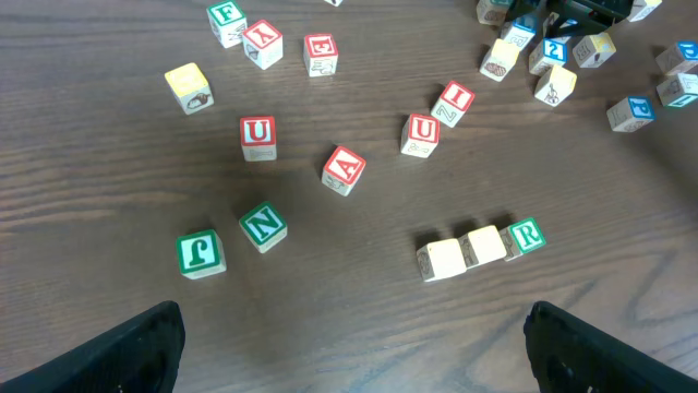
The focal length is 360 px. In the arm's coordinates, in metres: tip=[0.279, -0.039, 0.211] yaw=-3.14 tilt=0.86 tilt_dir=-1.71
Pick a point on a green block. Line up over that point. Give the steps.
Green block: pixel (265, 228)
Spot straight below the gripper: (306, 336)
Gap right in the picture ≈ -0.040 m
Gap up in the picture ≈ 0.081 m
Picture right, in the arm's axes = (cos(yaw), sin(yaw)) = (cos(-3.14), sin(-3.14)) = (-1.000, -0.002)
Picture up, in the arm's axes = (-sin(yaw), cos(yaw)) = (0.002, -1.000)
Move = gap right × picture right + gap up × picture up = -0.040 × (-1.000, -0.002) + 0.081 × (0.002, -1.000) = (0.040, -0.081) m
New position = tip + move = (0.279, -0.039) + (0.040, -0.081) = (0.319, -0.120) m
Length of the move = √(0.040² + (-0.081)²) = 0.090 m
Lined up already (within 0.02 m)? 0.090 ≥ 0.02, so no
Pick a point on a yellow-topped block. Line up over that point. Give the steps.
Yellow-topped block: pixel (185, 78)
Spot straight below the gripper: (306, 336)
Gap right in the picture ≈ -0.126 m
Gap up in the picture ≈ 0.218 m
Picture right, in the arm's axes = (cos(yaw), sin(yaw)) = (cos(-3.14), sin(-3.14)) = (-1.000, -0.002)
Picture up, in the arm's axes = (-sin(yaw), cos(yaw)) = (0.002, -1.000)
Move = gap right × picture right + gap up × picture up = -0.126 × (-1.000, -0.002) + 0.218 × (0.002, -1.000) = (0.126, -0.218) m
New position = tip + move = (0.279, -0.039) + (0.126, -0.218) = (0.405, -0.257) m
Length of the move = √(0.126² + (-0.218)²) = 0.252 m
Lined up already (within 0.02 m)? 0.252 ≥ 0.02, so no
